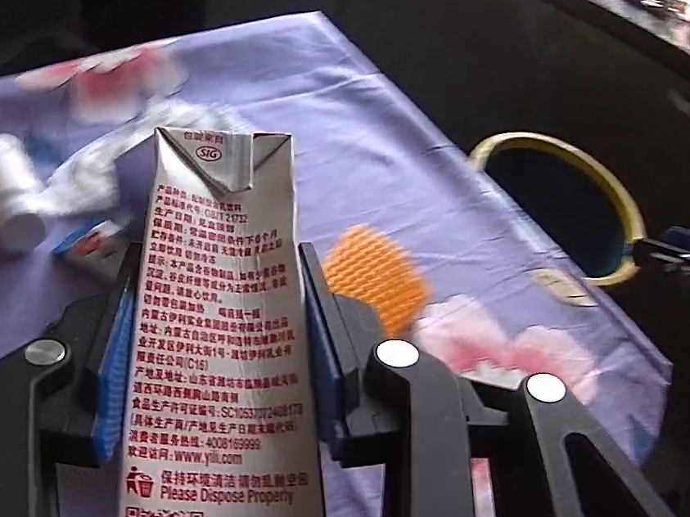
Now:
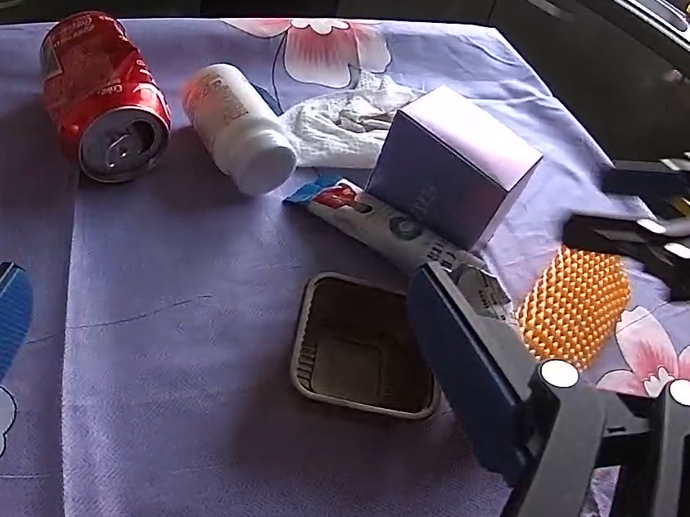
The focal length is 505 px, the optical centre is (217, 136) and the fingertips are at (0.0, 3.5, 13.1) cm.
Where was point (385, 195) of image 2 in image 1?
[132, 233]
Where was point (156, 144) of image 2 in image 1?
out of view
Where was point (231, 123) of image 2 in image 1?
out of view
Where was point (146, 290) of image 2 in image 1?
out of view
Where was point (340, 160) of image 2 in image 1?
[101, 203]
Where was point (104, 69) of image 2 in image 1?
out of view
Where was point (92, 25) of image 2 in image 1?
out of view
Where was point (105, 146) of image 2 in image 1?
out of view
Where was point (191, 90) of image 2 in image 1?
out of view
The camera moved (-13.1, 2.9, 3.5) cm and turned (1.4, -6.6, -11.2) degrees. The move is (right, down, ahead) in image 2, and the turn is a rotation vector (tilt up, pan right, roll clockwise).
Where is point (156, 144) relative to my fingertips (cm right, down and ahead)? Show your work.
Match in image 1: out of view, so can't triangulate
Depth by eye ≈ 29.3 cm
Right of the camera = (x − centre x) × depth ÷ focal length = (156 − 217) × 29.3 ÷ 505 = -3.5 cm
Down from the camera = (y − centre y) × depth ÷ focal length = (144 − 136) × 29.3 ÷ 505 = 0.5 cm
Offset = (right, down, depth) − fingertips = (-3.5, 0.5, 29.3) − (0.0, 3.5, 13.1) = (-3.5, -3.0, 16.2) cm
Would closing now pinch that exact spot? no
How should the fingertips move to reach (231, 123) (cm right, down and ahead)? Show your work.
Match in image 1: out of view, so can't triangulate
Depth by eye ≈ 29.1 cm
Right of the camera = (x − centre x) × depth ÷ focal length = (231 − 217) × 29.1 ÷ 505 = 0.8 cm
Down from the camera = (y − centre y) × depth ÷ focal length = (123 − 136) × 29.1 ÷ 505 = -0.7 cm
Offset = (right, down, depth) − fingertips = (0.8, -0.7, 29.1) − (0.0, 3.5, 13.1) = (0.8, -4.2, 16.0) cm
Would closing now pinch that exact spot? no
